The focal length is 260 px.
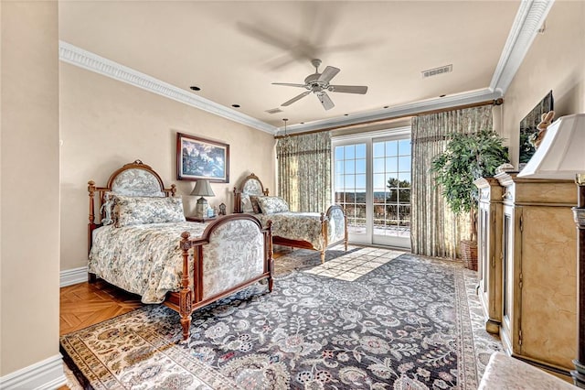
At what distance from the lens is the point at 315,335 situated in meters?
2.09

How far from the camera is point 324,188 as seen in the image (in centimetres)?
600

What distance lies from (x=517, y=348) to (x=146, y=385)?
2315 mm

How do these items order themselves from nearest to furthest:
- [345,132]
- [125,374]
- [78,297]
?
[125,374] → [78,297] → [345,132]

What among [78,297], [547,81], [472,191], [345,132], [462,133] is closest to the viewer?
[547,81]

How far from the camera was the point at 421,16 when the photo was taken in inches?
97.0

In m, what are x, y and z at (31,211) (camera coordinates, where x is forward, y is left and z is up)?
(1.46, 1.46, -0.09)

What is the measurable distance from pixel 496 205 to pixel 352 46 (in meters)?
2.19

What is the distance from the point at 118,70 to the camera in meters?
3.58

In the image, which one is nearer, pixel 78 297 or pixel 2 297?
pixel 2 297

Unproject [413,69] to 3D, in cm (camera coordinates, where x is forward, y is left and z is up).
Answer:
(349, -161, 168)

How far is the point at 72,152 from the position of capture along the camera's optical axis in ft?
10.6

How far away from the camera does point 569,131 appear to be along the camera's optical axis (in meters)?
0.94

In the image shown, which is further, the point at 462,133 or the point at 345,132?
the point at 345,132

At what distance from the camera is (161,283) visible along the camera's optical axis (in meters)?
2.24

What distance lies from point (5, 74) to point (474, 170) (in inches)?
182

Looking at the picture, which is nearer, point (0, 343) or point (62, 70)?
point (0, 343)

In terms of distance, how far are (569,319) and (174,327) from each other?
108 inches

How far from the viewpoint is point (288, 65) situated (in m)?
3.42

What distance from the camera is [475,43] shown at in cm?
289

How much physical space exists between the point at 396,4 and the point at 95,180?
13.1 feet

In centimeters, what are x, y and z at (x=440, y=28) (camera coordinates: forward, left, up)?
(265, -150, 168)

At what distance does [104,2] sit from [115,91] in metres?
1.57
